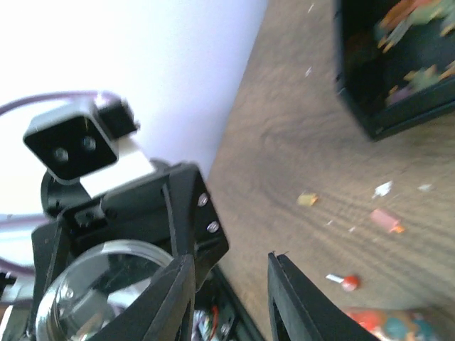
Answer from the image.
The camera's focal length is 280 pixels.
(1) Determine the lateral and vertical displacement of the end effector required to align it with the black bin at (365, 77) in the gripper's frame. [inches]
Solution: 5.9 right, then 1.4 up
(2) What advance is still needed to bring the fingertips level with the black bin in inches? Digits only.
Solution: 9.9
